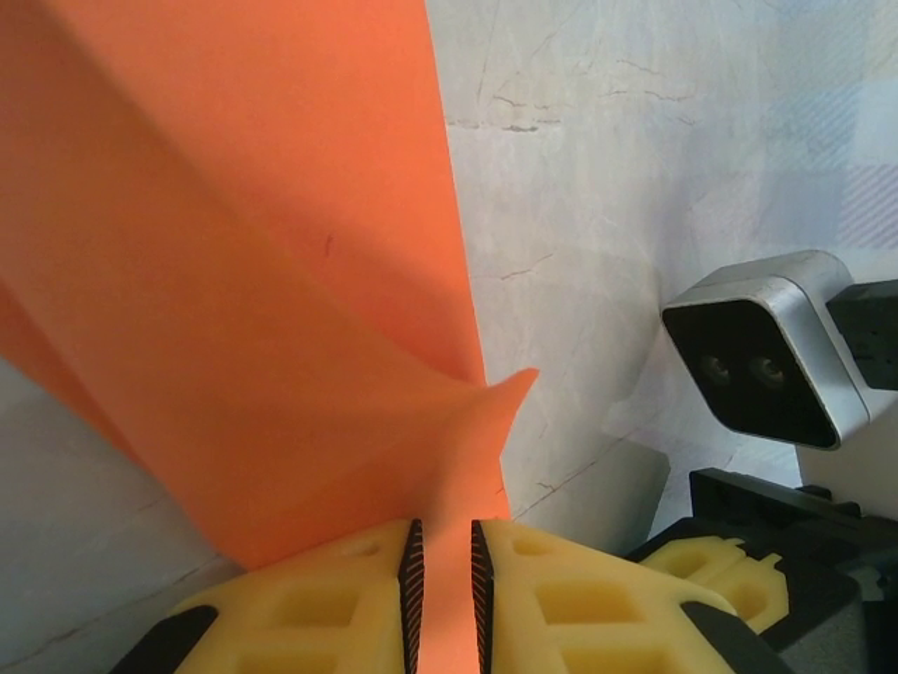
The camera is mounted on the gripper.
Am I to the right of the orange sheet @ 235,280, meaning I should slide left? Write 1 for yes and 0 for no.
1
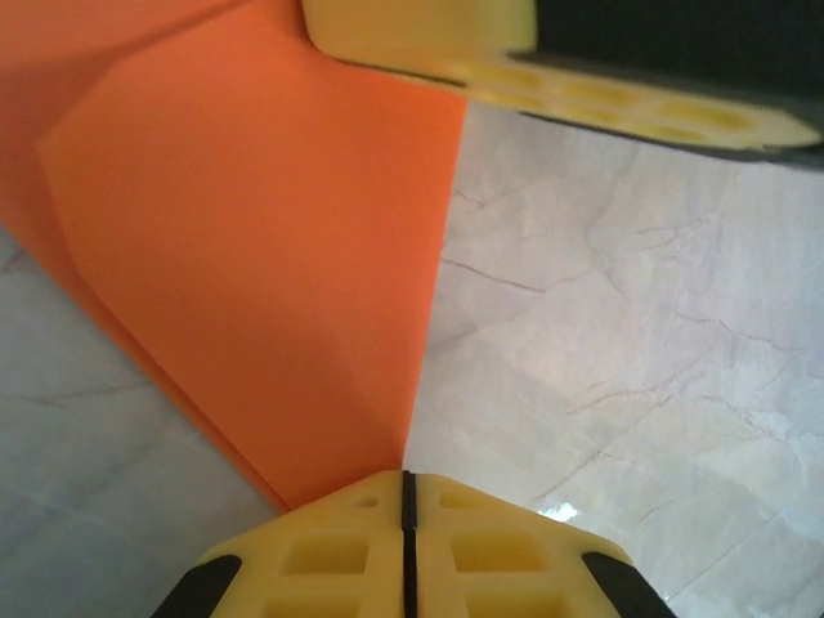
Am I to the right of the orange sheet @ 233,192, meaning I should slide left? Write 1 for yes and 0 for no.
1
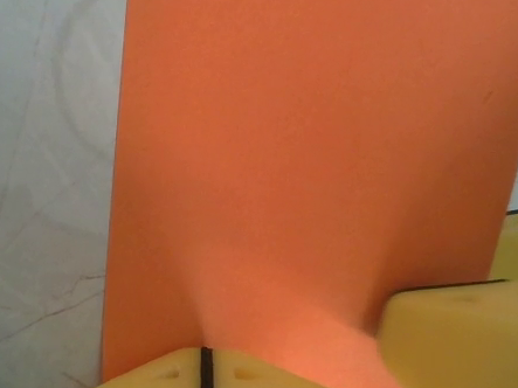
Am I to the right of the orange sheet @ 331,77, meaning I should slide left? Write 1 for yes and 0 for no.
0
